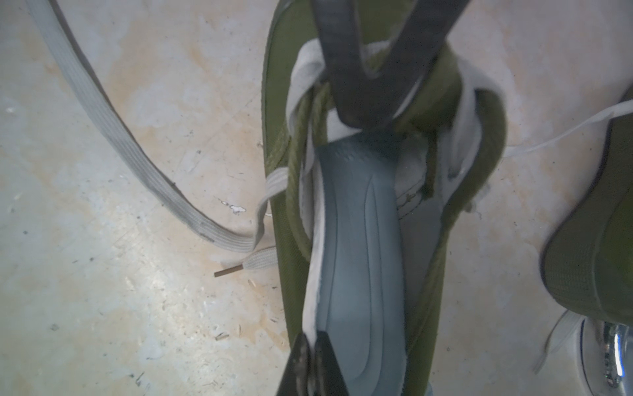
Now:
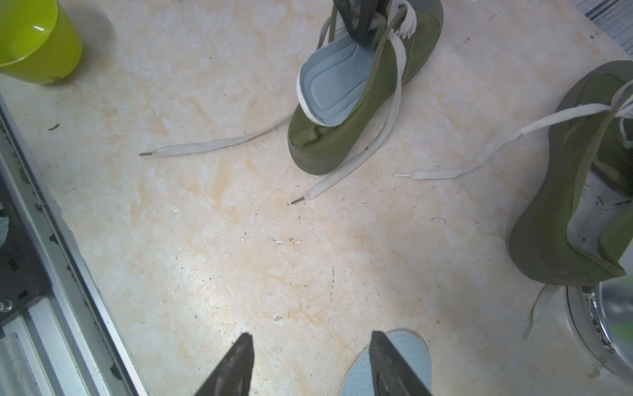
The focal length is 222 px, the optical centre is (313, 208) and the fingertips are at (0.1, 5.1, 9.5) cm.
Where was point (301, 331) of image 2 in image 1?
[259, 357]
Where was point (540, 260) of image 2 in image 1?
[596, 289]
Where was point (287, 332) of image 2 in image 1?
[235, 359]
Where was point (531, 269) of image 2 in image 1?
[570, 294]
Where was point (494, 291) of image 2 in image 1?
[514, 313]
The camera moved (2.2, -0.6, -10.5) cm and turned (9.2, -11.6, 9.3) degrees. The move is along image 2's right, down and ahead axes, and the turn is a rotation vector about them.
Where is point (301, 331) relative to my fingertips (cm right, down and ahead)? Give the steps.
Match in image 1: (259, 357)
Lens distortion: small
With the camera's turn undone = (259, 357) rotated by (-9.2, 11.6, -9.3) degrees = (331, 416)
Parallax in y = 416 - 331 = 85 px
Pixels from centre = 416 - 208 = 208 px
Depth = (focal length · move down - pixels from centre · move ahead) / parallax = (222 · (-0.6) - 208 · (-10.5)) / 85 = (-133.2 - (-2184)) / 85 = 2050.8 / 85 = 24.1 cm
Right of the camera ≈ -1.2 cm
Down from the camera ≈ 12.4 cm
Offset = (right, down, depth) - fingertips = (-1.2, 12.4, 24.1) - (0.1, 5.1, 9.5) = (-1.3, 7.3, 14.6) cm
Is that point where the fingertips would close? no
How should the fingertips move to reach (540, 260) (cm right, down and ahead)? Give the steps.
Match in image 1: (596, 289)
Lens distortion: small
With the camera's turn undone = (596, 289) rotated by (-9.2, 11.6, -9.3) degrees = (812, 299)
Parallax in x = 812 - 540 = 272 px
Pixels from centre = 812 - 313 = 499 px
Depth = (focal length · move right - pixels from centre · move ahead) / parallax = (222 · 2.2 - 499 · (-10.5)) / 272 = (488.4 - (-5239.5)) / 272 = 5727.9 / 272 = 21.1 cm
Right of the camera ≈ 21.7 cm
Down from the camera ≈ 4.6 cm
Offset = (right, down, depth) - fingertips = (21.7, 4.6, 21.1) - (0.1, 5.1, 9.5) = (21.6, -0.5, 11.6) cm
Is that point where the fingertips would close? no
